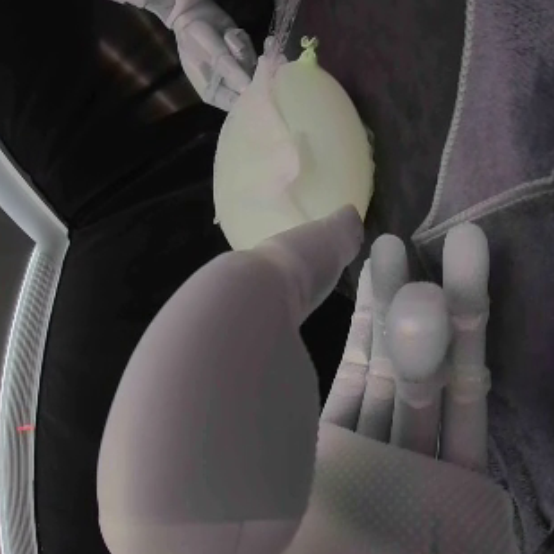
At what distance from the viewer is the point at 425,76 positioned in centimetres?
12.5

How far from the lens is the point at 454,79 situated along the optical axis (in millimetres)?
102

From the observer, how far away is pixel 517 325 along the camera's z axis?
0.274 feet

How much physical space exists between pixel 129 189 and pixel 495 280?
4.257 feet

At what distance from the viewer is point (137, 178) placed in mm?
1056

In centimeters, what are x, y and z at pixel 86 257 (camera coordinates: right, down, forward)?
(-93.4, -10.1, 100.5)

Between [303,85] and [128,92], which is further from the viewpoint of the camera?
[128,92]

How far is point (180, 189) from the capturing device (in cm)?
94.1

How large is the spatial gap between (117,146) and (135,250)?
0.422 metres

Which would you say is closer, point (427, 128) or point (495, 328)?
point (495, 328)

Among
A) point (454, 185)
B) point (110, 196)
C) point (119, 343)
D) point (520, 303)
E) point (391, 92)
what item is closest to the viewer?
point (520, 303)

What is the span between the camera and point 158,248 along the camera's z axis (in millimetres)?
862

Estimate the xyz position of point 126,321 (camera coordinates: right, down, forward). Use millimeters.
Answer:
(-547, 115, 785)

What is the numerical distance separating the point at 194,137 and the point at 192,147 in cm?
5.6

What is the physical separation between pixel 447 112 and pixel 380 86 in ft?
0.282

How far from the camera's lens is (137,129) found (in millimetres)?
926

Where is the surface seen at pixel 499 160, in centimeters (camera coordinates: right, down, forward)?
(10.6, -5.0, 8.3)

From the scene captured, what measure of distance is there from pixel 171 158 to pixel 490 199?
1.185 metres

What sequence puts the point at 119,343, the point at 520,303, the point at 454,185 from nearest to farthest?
the point at 520,303 < the point at 454,185 < the point at 119,343

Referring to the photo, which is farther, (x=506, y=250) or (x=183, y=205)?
(x=183, y=205)

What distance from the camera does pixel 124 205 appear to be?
102.2 centimetres

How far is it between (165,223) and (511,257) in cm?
99.3

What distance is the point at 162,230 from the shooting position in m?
0.890
